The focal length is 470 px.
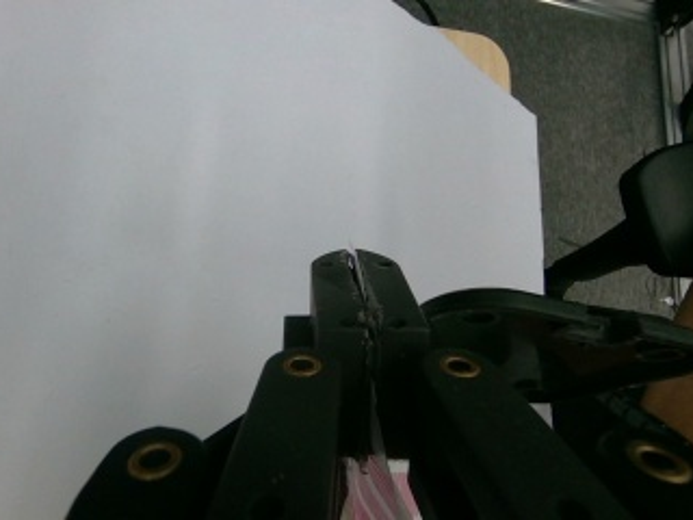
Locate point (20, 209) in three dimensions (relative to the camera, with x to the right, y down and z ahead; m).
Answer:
(-0.163, -0.026, 0.222)

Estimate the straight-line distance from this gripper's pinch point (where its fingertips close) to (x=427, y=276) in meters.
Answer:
0.164

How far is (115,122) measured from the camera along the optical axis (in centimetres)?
24.1

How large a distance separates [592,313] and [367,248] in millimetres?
180

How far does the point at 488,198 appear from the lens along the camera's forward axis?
29.0 centimetres

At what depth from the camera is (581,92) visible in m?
1.181

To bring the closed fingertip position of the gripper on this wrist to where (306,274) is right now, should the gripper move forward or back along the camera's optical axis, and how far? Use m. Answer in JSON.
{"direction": "forward", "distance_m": 0.140}

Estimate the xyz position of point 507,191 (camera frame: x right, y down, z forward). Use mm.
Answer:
(98, -42, 295)

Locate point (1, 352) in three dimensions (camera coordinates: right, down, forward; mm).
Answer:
(-164, 44, 209)

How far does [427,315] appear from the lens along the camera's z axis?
0.092 meters

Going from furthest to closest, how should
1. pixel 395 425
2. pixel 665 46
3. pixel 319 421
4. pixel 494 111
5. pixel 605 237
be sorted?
pixel 665 46 → pixel 605 237 → pixel 494 111 → pixel 395 425 → pixel 319 421

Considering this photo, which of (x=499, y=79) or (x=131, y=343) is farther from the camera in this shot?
(x=499, y=79)

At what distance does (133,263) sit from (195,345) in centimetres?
5.3

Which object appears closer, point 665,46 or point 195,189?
point 195,189

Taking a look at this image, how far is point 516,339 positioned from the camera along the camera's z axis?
9.5 centimetres

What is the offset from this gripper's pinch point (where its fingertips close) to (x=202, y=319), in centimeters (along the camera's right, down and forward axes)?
(-7.4, 2.3, 12.2)

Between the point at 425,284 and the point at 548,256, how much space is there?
92.1cm

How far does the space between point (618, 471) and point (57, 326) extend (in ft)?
0.772

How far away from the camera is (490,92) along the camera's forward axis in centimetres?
30.4

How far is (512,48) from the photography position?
115.2cm

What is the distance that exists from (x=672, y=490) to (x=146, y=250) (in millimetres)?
229

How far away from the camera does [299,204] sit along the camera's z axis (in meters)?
0.259

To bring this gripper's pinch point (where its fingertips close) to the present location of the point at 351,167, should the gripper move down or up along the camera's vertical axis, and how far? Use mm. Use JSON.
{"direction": "up", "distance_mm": 60}

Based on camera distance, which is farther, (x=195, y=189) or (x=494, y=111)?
(x=494, y=111)

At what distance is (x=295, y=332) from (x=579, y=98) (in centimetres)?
128.5

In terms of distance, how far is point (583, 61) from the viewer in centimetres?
119.8

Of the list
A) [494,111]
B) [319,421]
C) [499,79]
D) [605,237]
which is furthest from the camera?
[605,237]
